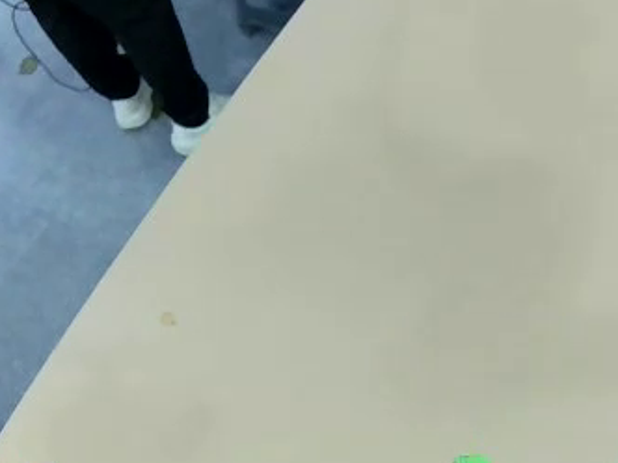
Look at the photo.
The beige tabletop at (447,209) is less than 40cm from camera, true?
Nope.
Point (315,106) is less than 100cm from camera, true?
Yep.
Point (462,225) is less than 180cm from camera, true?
Yep.
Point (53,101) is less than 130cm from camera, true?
Nope.
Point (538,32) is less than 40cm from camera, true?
Nope.
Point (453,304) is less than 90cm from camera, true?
Yep.
